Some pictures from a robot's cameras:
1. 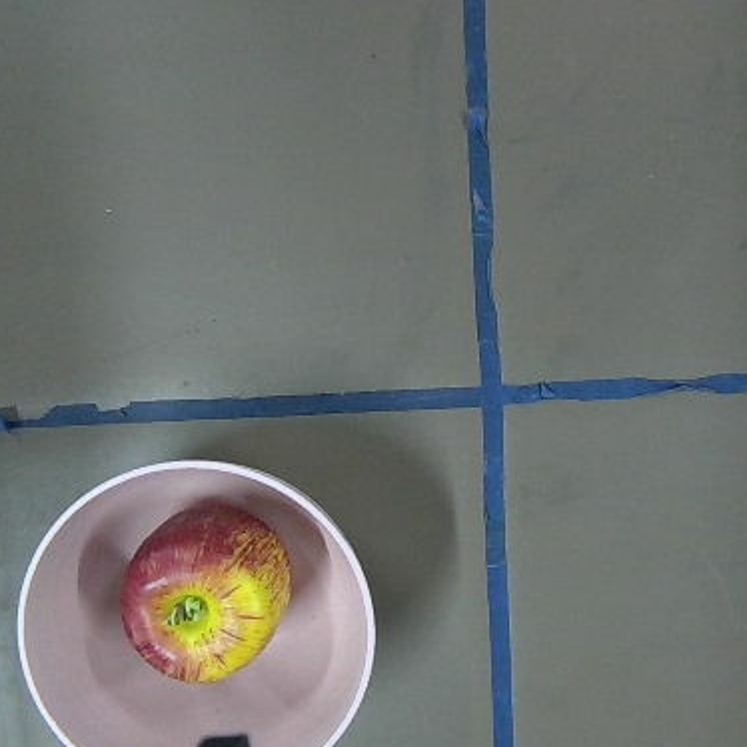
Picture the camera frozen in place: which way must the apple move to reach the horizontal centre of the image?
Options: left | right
right
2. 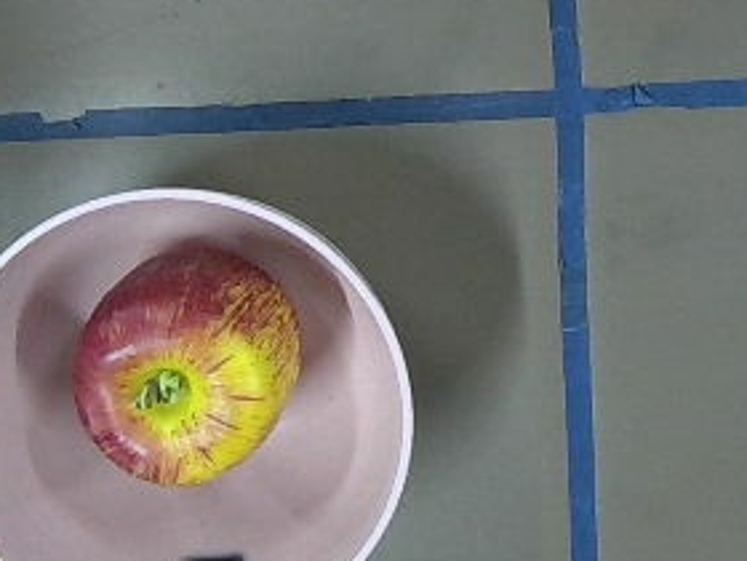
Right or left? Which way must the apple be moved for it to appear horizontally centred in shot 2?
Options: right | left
right
